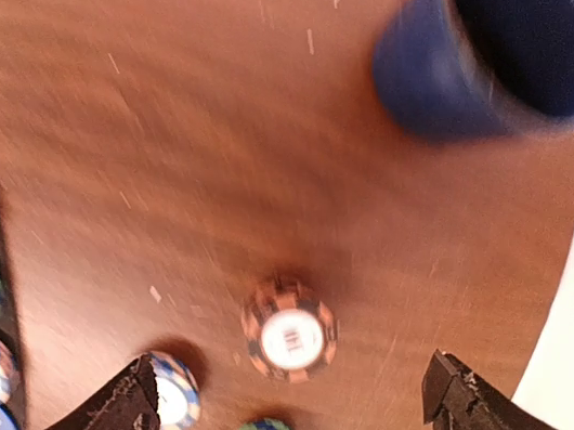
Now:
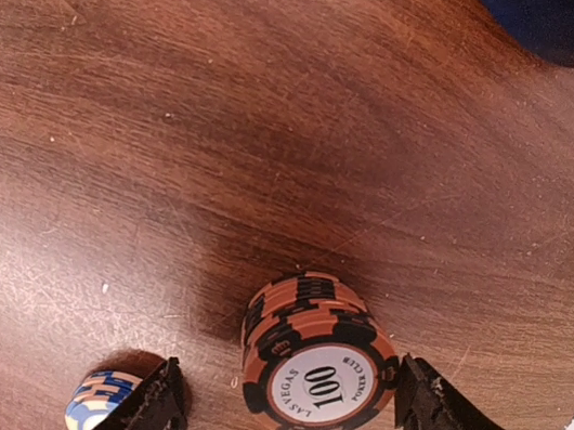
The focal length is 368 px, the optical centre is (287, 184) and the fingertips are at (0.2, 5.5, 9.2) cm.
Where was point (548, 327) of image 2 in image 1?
[458, 324]
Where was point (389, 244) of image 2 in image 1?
[332, 262]
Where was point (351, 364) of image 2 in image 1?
[308, 327]
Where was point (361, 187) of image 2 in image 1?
[313, 228]
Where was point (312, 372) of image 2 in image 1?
[286, 331]
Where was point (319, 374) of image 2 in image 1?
[289, 332]
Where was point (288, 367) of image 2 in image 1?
[272, 329]
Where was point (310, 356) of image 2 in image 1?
[284, 322]
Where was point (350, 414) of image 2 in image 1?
[310, 361]
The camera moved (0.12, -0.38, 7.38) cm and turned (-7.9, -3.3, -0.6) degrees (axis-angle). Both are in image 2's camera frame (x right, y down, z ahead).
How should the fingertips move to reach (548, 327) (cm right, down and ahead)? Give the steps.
Same point in image 1: (458, 324)
Lens distortion: too large to triangulate
Depth by eye ≈ 12.1 cm
Right of the camera ≈ 11.1 cm
Down from the camera ≈ 6.1 cm
From the fingertips = (right, down, depth) - fingertips = (11.1, 6.1, 12.1) - (0.2, 5.5, 9.2) = (10.9, 0.6, 2.9) cm
Between the fingers? no
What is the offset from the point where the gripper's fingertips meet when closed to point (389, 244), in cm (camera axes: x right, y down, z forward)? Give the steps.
Same point in image 1: (332, 262)
Lens distortion: too large to triangulate
Depth by eye ≈ 10.8 cm
Right of the camera = (x - centre x) · depth / focal length = (389 - 287) · 10.8 / 368 = 3.0 cm
Down from the camera = (y - centre y) · depth / focal length = (244 - 184) · 10.8 / 368 = 1.8 cm
From the fingertips = (right, down, depth) - fingertips = (3.0, 1.8, 10.8) - (0.2, 5.5, 9.2) = (2.8, -3.7, 1.6) cm
Between the fingers? no
